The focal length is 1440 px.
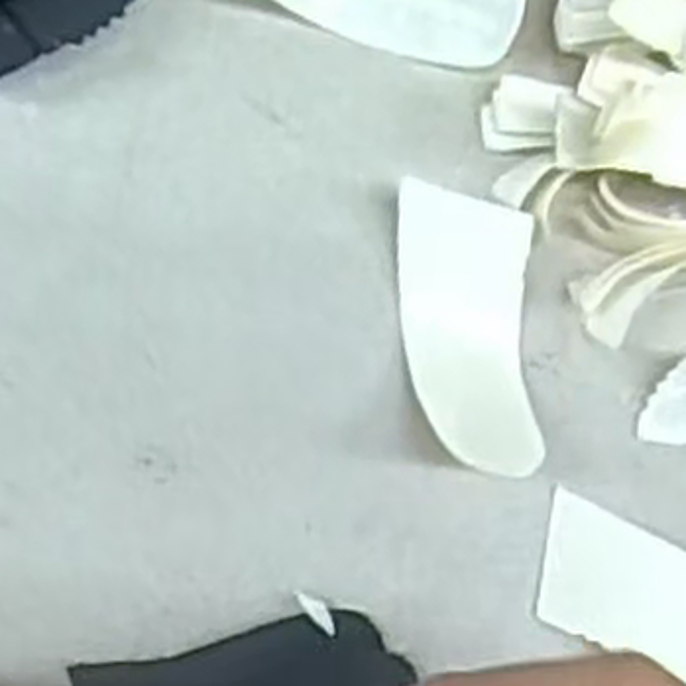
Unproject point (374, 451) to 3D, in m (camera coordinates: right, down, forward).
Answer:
(0.007, 0.024, 0.314)

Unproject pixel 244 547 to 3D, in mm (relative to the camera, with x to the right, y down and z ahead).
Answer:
(-21, 44, 306)

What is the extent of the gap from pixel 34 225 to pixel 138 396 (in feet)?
0.137

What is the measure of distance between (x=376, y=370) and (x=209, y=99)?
0.224 ft

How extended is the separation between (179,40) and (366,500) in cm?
10.6

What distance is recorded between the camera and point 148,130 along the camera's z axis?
1.019 ft

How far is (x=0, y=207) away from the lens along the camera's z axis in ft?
0.985

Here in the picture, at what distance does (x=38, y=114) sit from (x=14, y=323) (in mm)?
44

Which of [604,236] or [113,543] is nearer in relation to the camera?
[113,543]

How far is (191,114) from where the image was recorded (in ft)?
1.029

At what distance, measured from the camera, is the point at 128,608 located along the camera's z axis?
0.982ft

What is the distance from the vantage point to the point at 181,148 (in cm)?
31.2

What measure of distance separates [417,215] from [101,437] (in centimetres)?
8.2

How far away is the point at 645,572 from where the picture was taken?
0.349 metres

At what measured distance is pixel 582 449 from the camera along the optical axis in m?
0.327

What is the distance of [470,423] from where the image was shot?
12.21 inches

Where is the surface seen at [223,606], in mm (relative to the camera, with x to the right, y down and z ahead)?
(-25, 56, 303)

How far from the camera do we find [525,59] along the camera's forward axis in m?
0.331

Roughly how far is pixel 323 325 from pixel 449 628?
0.235 feet
